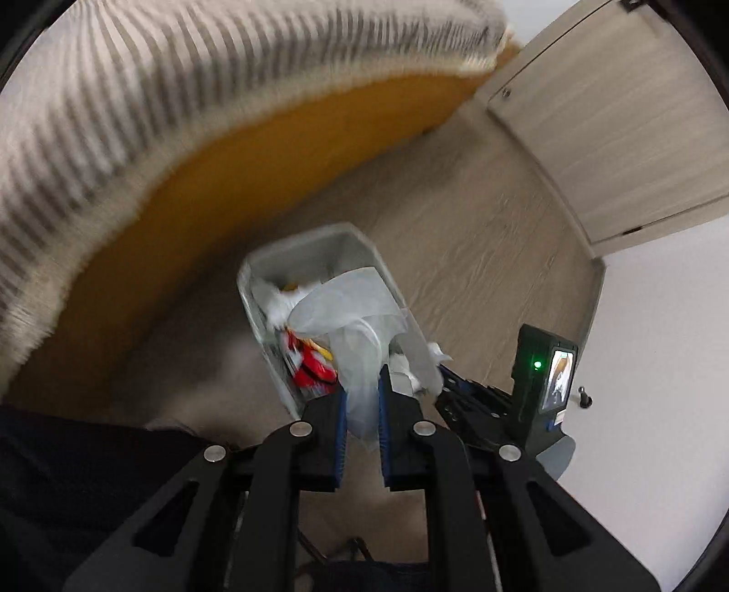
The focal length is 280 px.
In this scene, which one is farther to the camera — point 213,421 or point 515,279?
point 515,279

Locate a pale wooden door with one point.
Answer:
(615, 128)

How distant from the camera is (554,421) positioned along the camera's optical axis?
16.1 centimetres

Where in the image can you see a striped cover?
(183, 82)

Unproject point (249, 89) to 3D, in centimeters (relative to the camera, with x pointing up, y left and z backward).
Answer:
(16.6, 8.6, -15.3)

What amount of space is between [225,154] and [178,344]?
0.385m

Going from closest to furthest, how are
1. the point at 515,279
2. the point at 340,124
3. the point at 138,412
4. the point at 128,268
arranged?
the point at 128,268 → the point at 340,124 → the point at 138,412 → the point at 515,279

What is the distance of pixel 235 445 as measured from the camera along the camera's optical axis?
453mm

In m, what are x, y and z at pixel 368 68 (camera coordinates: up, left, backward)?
(0.255, -0.007, -0.219)

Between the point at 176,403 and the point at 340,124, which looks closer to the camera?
the point at 340,124

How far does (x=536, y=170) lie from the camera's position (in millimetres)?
931

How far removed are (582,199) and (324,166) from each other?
1104mm

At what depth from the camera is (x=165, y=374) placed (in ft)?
1.398

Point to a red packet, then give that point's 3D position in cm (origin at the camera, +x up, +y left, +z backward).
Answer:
(314,373), at (-11.2, 8.0, -46.2)

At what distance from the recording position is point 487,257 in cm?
72.0

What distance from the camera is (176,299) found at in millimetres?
452

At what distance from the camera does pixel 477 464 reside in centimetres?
6.4

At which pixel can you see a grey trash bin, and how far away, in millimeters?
(318,246), 441 millimeters

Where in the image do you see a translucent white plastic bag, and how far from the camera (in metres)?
(356, 313), 0.124 metres

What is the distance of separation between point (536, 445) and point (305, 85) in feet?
1.091

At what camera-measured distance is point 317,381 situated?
18.15 inches

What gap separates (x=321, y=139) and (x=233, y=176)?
145mm
